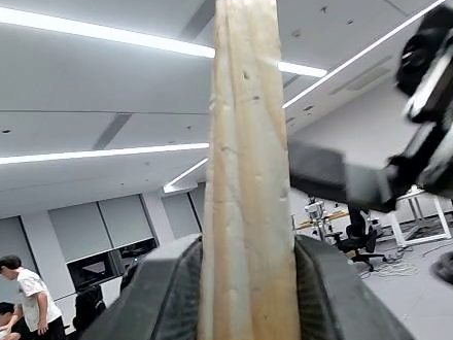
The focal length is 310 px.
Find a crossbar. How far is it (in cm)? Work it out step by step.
Pixel: (246, 139)
Edges: (207, 176), (289, 176)
Size in pixels = 289 − 207 = 82 px
Physical size ≈ 2.6 cm
Distance = focal length × physical size ÷ size in pixels = 310 × 2.6 ÷ 82 = 9.8 cm
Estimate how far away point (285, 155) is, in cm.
9.9
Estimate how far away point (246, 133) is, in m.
0.101
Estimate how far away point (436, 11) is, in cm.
16.9
